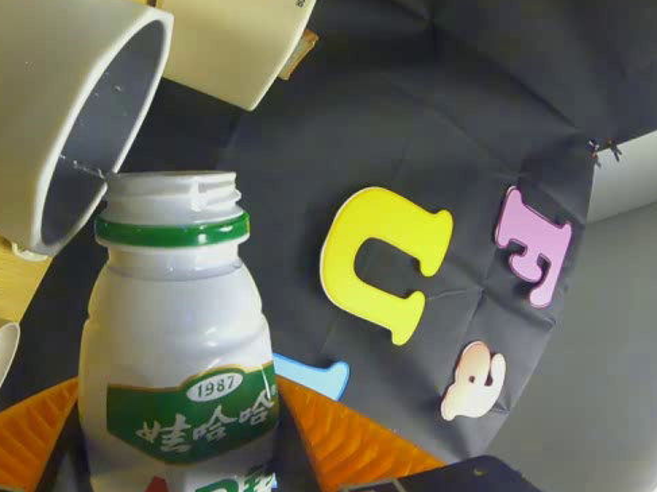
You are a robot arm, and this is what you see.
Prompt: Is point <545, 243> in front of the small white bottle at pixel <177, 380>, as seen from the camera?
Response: No.

